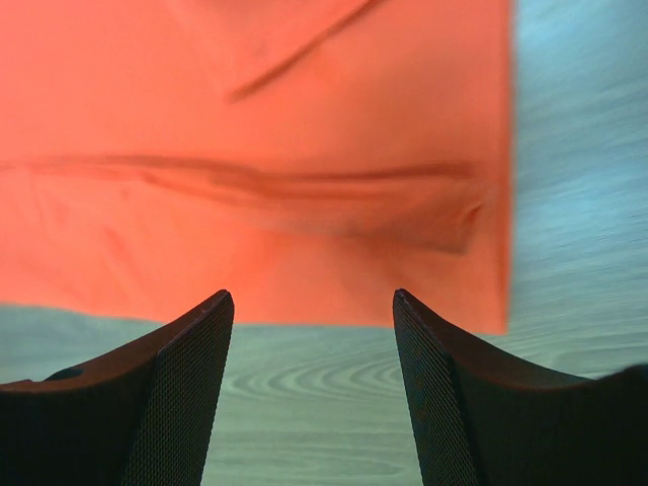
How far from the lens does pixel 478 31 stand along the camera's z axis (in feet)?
0.52

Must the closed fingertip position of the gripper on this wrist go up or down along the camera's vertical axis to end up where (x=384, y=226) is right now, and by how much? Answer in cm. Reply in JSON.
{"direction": "up", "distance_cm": 2.9}

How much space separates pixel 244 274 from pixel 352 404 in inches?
4.25

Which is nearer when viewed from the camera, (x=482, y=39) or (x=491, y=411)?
(x=491, y=411)

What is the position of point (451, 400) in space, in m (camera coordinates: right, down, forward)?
(0.026, 0.032, 0.082)

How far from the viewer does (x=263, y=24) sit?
0.603ft

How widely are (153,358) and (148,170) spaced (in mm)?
180

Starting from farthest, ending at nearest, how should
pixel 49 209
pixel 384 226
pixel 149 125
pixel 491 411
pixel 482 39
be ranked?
pixel 49 209 → pixel 149 125 → pixel 384 226 → pixel 482 39 → pixel 491 411

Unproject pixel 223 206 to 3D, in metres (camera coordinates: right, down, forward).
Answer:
(-0.059, -0.022, 0.228)

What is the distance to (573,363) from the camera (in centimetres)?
19.8

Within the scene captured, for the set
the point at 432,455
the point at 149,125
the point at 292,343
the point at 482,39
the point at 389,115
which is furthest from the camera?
the point at 292,343

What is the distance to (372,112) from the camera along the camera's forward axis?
18.4 centimetres

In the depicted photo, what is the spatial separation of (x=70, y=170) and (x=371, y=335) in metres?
0.22

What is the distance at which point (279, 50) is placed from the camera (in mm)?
186

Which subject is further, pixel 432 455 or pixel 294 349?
pixel 294 349

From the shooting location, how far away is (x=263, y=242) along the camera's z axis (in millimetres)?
229

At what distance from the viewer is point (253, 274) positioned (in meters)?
0.24

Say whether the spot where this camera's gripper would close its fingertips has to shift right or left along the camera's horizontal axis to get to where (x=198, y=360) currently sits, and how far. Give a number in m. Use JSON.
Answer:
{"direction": "left", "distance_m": 0.030}

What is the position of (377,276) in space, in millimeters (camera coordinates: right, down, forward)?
(27, 17, 214)

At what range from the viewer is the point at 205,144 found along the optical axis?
0.22m

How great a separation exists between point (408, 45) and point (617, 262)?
0.435 feet

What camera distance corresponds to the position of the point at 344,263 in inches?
8.55

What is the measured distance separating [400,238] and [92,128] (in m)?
0.19

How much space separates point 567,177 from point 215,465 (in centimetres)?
32.9

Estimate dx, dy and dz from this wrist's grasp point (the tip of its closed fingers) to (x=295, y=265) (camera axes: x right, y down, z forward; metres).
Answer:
(-0.012, -0.008, 0.079)

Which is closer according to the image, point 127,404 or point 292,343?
point 127,404

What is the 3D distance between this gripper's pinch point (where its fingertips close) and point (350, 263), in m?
0.07
